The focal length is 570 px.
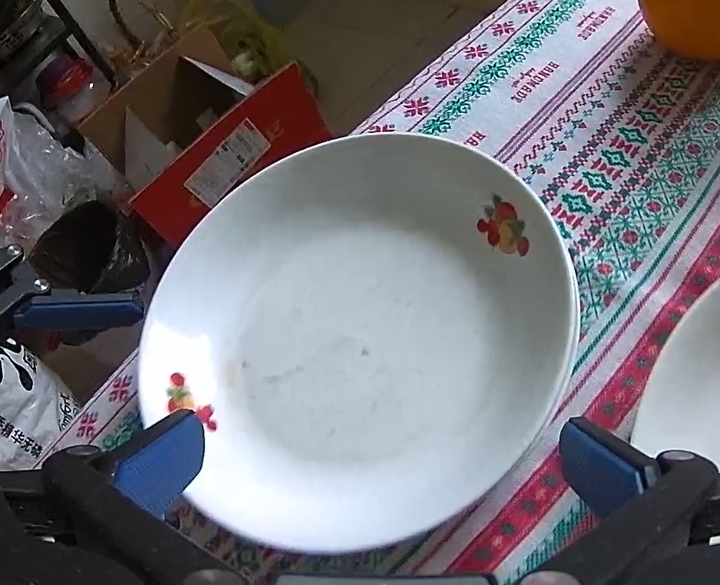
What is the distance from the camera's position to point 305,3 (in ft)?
5.06

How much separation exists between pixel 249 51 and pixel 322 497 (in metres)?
1.13

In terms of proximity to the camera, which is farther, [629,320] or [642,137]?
[642,137]

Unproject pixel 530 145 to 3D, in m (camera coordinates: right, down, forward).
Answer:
(0.086, -0.074, 0.274)

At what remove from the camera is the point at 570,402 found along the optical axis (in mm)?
205

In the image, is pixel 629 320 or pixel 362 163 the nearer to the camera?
pixel 629 320

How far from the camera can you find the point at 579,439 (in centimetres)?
11.4

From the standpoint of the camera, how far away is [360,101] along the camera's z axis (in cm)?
122.3

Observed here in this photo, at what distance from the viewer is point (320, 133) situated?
0.85 metres

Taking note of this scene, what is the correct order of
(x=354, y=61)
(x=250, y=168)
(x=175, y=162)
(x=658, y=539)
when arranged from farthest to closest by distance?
(x=354, y=61) > (x=250, y=168) > (x=175, y=162) > (x=658, y=539)

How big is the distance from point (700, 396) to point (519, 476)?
73 mm

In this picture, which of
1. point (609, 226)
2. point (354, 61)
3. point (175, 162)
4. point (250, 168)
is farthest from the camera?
point (354, 61)

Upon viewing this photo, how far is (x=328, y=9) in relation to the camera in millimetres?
1478

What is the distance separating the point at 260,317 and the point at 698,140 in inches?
9.05

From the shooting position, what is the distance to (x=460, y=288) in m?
0.23

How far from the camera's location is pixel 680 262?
216mm

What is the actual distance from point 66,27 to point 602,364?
1.32 meters

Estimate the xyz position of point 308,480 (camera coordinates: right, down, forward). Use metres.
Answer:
(-0.020, 0.073, 0.213)

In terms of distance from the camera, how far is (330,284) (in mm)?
253

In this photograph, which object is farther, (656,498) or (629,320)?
(629,320)

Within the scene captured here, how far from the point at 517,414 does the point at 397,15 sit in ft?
4.55

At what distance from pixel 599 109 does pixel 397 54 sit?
1.10 m

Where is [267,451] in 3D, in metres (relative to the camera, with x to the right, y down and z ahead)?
(-0.038, 0.065, 0.226)
